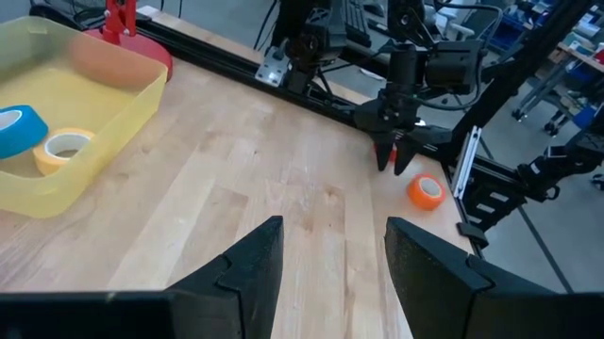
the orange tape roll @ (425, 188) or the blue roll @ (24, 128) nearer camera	the blue roll
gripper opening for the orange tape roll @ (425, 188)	60 millimetres
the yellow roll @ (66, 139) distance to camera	334 millimetres
